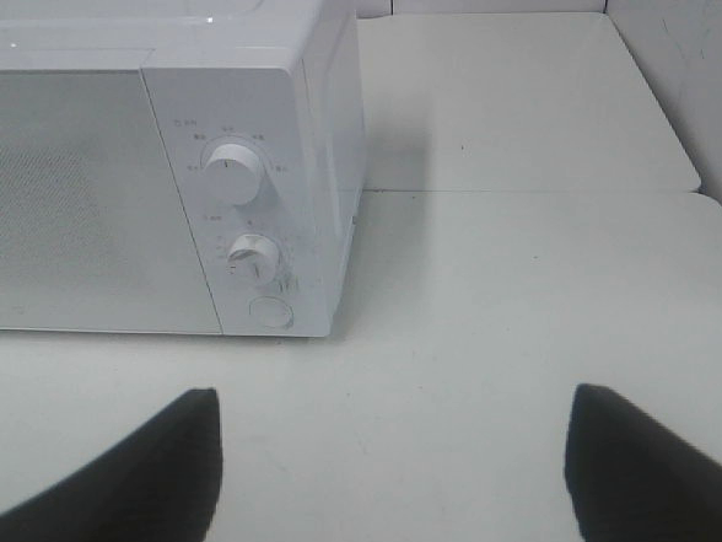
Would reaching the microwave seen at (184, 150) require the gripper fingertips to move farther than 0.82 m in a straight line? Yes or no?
no
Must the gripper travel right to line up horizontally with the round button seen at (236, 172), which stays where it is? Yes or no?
no
